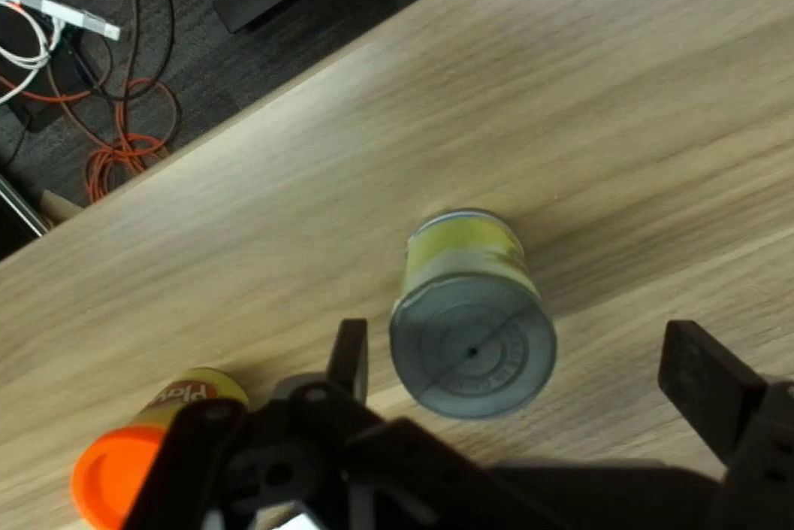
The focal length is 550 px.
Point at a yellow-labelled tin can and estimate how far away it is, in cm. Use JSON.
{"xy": [472, 328], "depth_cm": 14.7}
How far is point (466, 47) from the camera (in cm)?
18.2
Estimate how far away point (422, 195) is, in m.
0.201
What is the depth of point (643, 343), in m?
0.215
